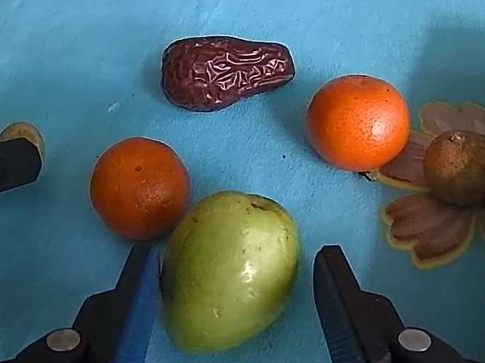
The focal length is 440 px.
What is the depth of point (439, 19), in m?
0.190
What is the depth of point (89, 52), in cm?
24.0
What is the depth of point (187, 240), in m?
0.115
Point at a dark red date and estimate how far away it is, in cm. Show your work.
Location: (215, 72)
Opposite edges: (161, 74), (294, 74)
Size in pixels = 294 - 161 = 133 px
Actual size ≈ 5.5 cm
Depth = focal length · actual size / size in pixels = 440 · 5.5 / 133 = 18.2 cm
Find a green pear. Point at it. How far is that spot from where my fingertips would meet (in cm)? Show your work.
Where the fingertips would meet: at (234, 266), depth ≈ 12.9 cm
Green pear: at (231, 258), depth ≈ 10.8 cm
Forward = object depth - fingertip depth = 10.8 - 12.9 = -2.1 cm
Right of the fingertips ≈ -0.1 cm
Down from the fingertips ≈ -0.8 cm
Distance = √(forward² + right² + down²) = √((-2.1)² + (-0.1)² + (-0.8)²) = 2.2 cm
